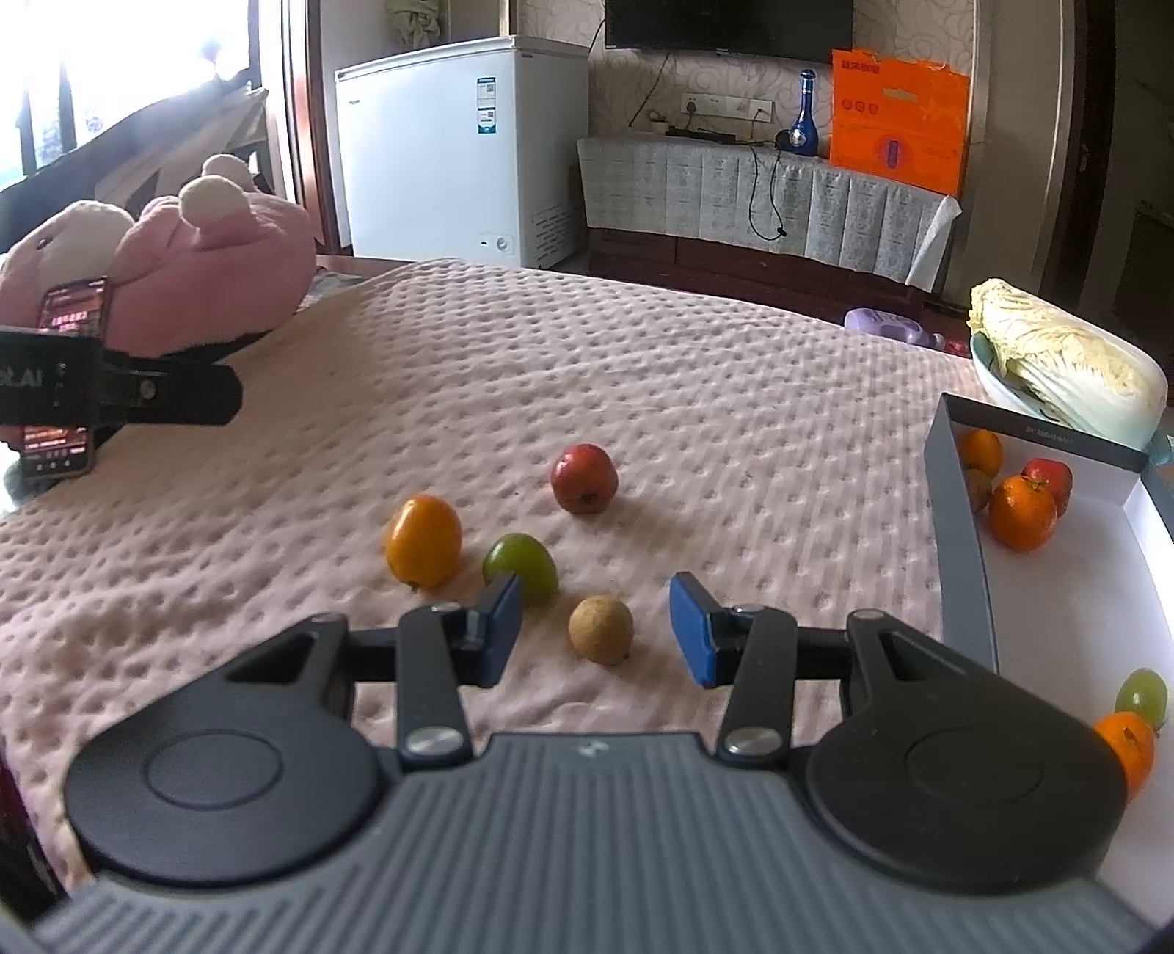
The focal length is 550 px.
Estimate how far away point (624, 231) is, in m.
1.79
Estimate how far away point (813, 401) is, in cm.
33.9
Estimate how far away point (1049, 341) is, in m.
0.30
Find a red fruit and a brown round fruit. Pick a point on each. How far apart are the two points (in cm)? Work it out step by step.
Red fruit: at (584, 478), depth ~ 24.2 cm
Brown round fruit: at (600, 628), depth ~ 18.3 cm
Gap in the image plane ~ 5.0 cm
Depth gap = 24.2 - 18.3 = 5.9 cm
Distance = sqrt(gap in the image plane**2 + depth gap**2) = sqrt(5.0**2 + 5.9**2) = 7.7 cm
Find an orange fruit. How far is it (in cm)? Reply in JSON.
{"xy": [424, 540], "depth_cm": 20.6}
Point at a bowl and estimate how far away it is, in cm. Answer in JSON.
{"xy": [998, 381], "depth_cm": 30.1}
